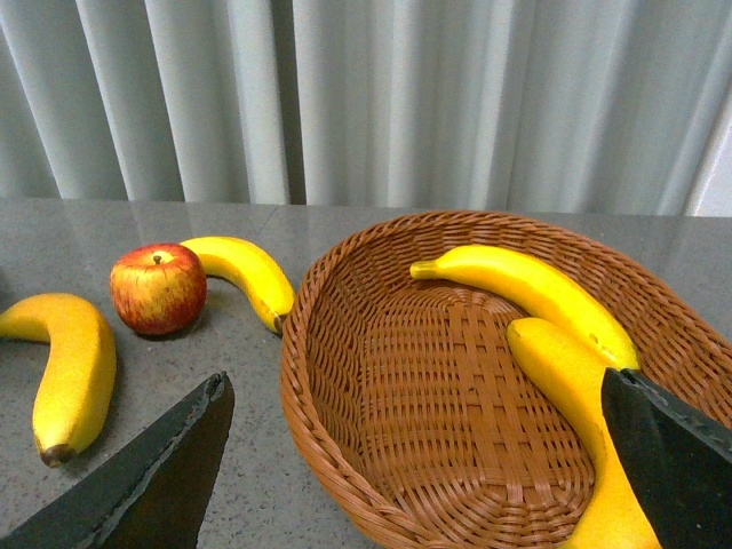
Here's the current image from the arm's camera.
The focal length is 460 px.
[request] To bring the brown wicker basket at column 420, row 428 to the apple, should the robot move it toward the left or the right side of the image?
[reply] left
[request] Hey, if I nudge the gripper 17 inches forward, are the fingertips going to end up short of the apple?
[reply] nope
[request] Toward the brown wicker basket at column 420, row 428 in the image: is the apple moved up or down?
[reply] down
